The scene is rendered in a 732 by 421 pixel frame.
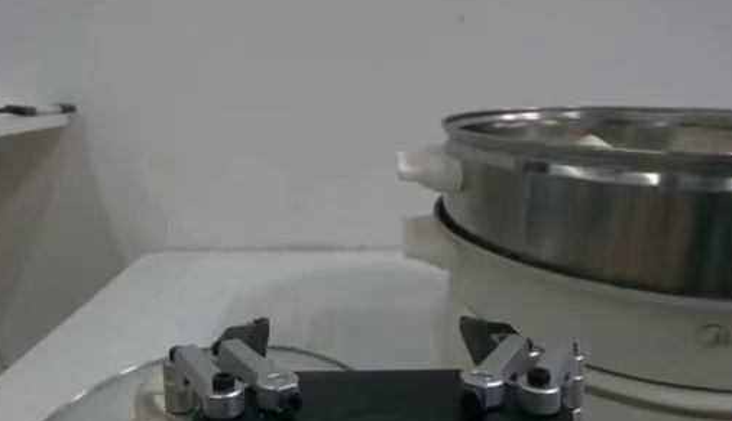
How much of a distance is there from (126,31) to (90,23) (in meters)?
0.051

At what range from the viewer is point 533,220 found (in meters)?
0.283

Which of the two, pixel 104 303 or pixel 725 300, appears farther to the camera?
pixel 104 303

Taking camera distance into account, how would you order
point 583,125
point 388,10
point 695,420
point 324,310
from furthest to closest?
point 388,10 → point 324,310 → point 583,125 → point 695,420

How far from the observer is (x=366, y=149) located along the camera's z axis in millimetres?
679

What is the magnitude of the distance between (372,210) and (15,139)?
537mm

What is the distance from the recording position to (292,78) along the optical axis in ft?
2.139

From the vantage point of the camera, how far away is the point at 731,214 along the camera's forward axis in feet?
0.769

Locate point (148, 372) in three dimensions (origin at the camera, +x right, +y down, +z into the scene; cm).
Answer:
(-19.9, 14.7, 42.0)

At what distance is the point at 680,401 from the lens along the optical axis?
267mm

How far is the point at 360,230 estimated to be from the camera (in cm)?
71.3

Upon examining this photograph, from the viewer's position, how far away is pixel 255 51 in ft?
2.108

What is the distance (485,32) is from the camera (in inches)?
25.03

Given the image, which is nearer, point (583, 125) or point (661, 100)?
point (583, 125)

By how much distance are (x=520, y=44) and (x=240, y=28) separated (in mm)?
374

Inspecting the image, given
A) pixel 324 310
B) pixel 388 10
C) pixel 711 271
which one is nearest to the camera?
pixel 711 271

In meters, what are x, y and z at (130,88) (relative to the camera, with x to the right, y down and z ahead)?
(-0.333, -0.172, 0.655)

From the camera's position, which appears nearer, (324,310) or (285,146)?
(324,310)

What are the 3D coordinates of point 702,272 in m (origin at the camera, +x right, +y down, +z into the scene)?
(0.168, 0.031, 0.244)

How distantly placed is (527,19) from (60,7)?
0.629 meters

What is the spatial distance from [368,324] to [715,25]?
0.587 m

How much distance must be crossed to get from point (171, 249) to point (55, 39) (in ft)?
1.100

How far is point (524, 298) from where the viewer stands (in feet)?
0.988
